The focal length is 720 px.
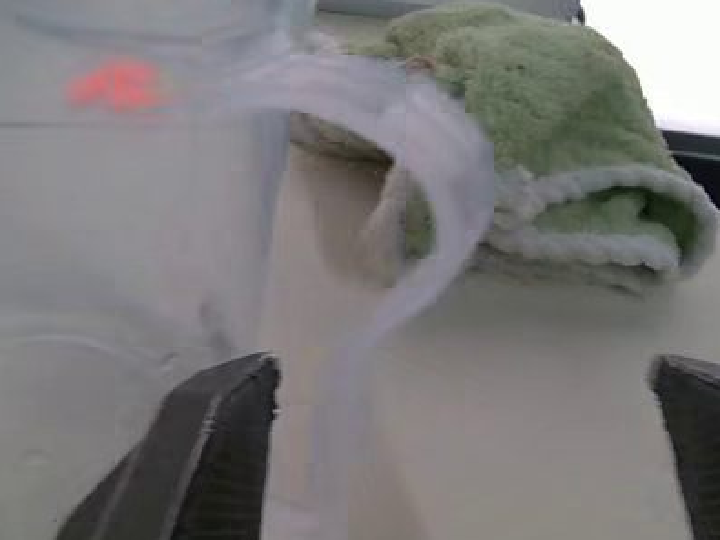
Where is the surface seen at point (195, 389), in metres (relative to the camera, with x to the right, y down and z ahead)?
(-0.018, 0.013, 0.078)

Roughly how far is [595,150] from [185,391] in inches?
7.86

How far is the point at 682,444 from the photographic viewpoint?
9.2cm

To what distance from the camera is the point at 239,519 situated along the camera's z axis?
0.073 meters

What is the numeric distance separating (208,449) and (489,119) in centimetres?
16.8

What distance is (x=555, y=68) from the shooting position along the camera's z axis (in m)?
0.248

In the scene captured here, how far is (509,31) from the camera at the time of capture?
0.819 feet

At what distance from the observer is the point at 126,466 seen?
65 mm

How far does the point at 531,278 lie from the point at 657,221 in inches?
1.90

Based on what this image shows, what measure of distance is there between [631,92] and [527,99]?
4.2 centimetres

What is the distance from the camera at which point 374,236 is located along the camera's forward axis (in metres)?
0.212

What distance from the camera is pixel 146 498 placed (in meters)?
0.062

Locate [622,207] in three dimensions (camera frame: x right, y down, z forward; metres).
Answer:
(0.086, -0.020, 0.240)

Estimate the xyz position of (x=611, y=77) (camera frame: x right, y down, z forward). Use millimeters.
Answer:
(83, -64, 246)

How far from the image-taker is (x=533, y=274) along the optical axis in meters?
0.240

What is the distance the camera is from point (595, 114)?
0.812ft
